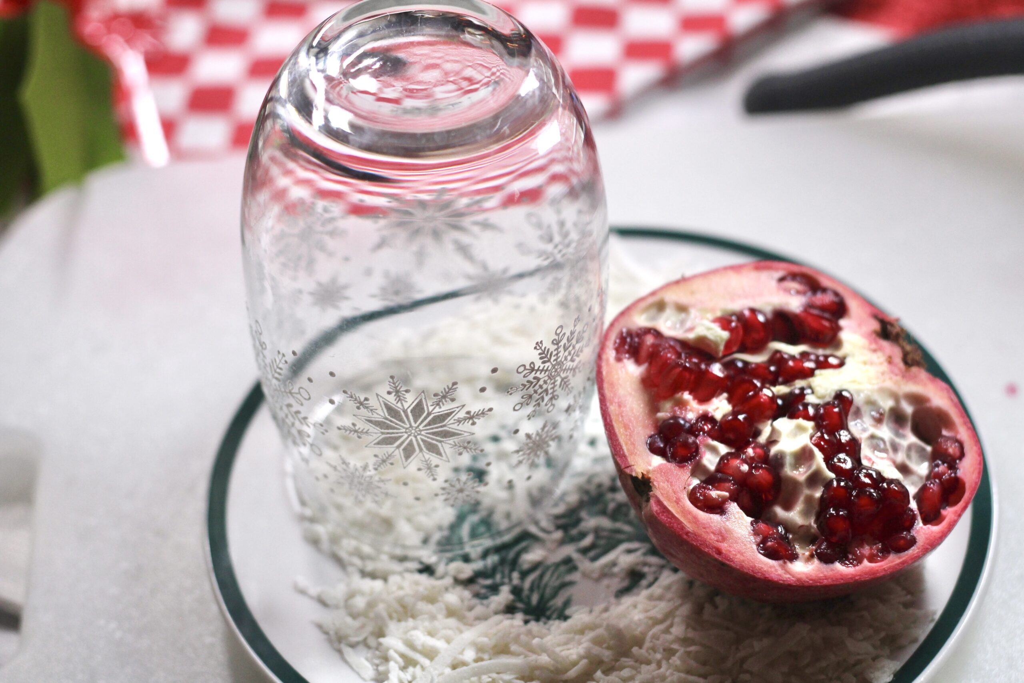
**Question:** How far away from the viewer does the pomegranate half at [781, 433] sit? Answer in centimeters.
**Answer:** 32.7 centimeters

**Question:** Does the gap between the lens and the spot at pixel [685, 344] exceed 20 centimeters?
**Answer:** Yes

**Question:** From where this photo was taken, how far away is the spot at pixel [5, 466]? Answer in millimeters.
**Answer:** 418 millimeters

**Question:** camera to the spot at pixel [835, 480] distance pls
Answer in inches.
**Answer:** 12.5 inches

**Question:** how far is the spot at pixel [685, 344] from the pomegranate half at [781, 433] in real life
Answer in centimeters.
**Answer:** 3.3 centimeters

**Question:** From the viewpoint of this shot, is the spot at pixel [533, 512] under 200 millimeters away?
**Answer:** No

